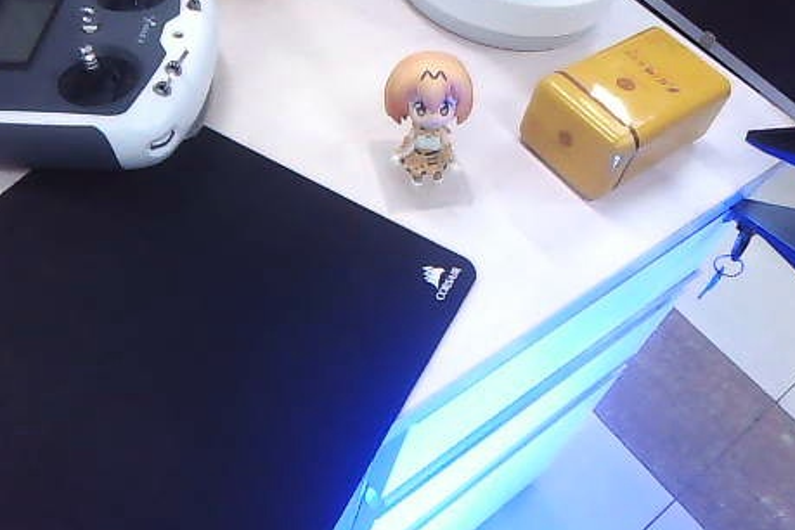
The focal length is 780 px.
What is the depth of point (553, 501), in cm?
121.0
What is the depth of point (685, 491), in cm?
125.9
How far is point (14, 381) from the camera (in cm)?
40.1
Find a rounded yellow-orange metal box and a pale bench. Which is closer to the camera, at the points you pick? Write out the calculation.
Rounded yellow-orange metal box: pixel (624, 108), depth ≈ 54.2 cm
Pale bench: pixel (316, 68), depth ≈ 60.2 cm
Compare the depths: 54.2 < 60.2
Closer to the camera: rounded yellow-orange metal box
